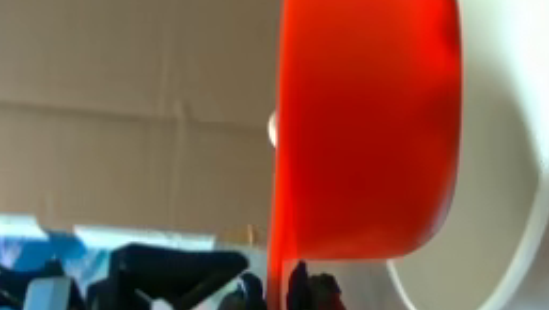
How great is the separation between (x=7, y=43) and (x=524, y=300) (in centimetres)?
95.8

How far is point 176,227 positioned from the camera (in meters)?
1.17

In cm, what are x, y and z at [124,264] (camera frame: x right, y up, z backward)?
(-9.6, -6.9, -45.0)

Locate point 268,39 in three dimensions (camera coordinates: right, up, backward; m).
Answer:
(-0.010, 0.178, -1.056)

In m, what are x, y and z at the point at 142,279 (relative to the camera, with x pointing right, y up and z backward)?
(-0.086, -0.079, -0.457)

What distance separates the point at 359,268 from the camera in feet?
2.32

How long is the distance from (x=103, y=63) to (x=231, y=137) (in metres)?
0.23

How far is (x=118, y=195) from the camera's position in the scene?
1.14m

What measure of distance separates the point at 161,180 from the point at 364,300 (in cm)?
52.8

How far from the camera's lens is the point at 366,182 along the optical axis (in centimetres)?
9.9

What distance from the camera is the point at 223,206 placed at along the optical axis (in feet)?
3.81

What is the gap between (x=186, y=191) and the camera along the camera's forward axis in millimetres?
1146

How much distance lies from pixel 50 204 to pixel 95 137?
0.14m

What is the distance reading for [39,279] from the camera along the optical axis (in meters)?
0.39

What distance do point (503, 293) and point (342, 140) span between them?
14.1cm

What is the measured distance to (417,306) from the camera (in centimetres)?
29.1

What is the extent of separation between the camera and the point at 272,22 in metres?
1.04
